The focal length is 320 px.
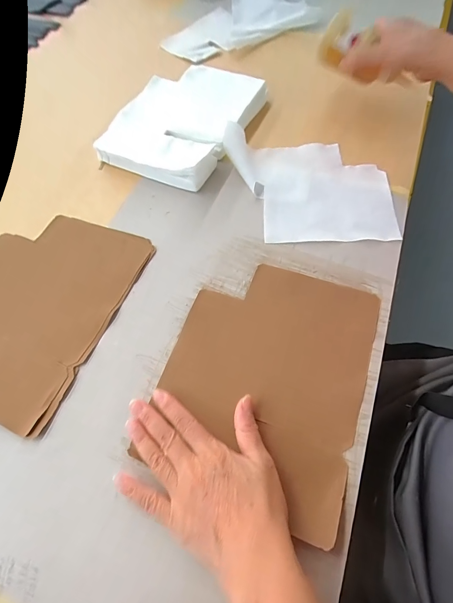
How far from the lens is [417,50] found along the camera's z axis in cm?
41.2

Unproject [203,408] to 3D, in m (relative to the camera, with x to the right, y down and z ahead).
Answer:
(-0.022, 0.105, 0.316)

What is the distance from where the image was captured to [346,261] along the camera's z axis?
1.264 ft

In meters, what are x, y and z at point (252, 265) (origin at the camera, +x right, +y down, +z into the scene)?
(0.032, -0.044, 0.394)

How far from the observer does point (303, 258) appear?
15.37 inches

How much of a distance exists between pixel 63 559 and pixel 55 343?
0.199 meters

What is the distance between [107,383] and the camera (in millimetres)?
338

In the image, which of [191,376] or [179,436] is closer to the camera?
[179,436]

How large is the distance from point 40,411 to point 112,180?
320mm

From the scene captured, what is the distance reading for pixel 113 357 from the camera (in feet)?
1.146

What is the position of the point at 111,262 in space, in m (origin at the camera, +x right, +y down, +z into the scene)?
(-0.146, -0.049, 0.409)

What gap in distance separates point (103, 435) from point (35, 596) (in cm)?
12.4

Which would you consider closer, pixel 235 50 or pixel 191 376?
pixel 191 376

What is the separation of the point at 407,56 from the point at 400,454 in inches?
18.53

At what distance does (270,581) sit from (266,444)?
0.337 ft

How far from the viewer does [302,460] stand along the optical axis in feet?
0.963

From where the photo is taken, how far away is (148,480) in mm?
293

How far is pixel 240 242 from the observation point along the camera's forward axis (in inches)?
15.97

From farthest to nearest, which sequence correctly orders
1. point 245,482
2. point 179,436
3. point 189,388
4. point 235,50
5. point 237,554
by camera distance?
point 235,50, point 189,388, point 179,436, point 245,482, point 237,554

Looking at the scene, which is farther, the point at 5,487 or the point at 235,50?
the point at 235,50

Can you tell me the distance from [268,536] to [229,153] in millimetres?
436

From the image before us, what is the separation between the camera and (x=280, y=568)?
21.9 cm

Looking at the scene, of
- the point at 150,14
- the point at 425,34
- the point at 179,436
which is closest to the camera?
the point at 179,436
